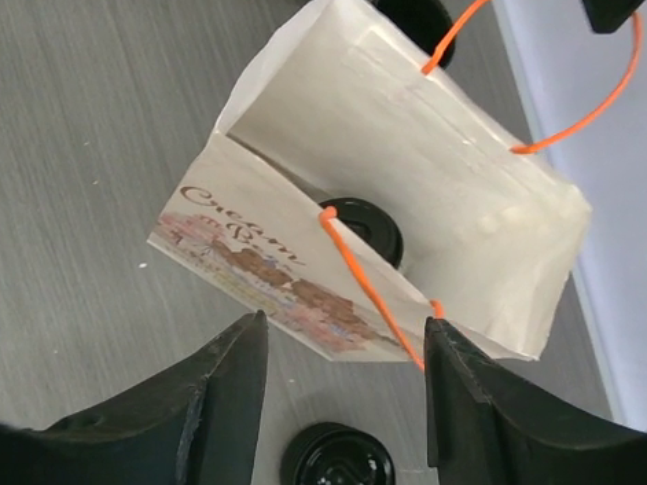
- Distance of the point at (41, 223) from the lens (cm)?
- approx. 45.3 cm
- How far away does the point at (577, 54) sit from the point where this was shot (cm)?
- approx. 66.4 cm
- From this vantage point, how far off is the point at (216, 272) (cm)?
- approx. 45.6 cm
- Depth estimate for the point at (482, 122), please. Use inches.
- approx. 12.7 in
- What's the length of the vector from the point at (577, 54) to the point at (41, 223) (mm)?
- approx. 629 mm
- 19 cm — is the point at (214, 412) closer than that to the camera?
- yep
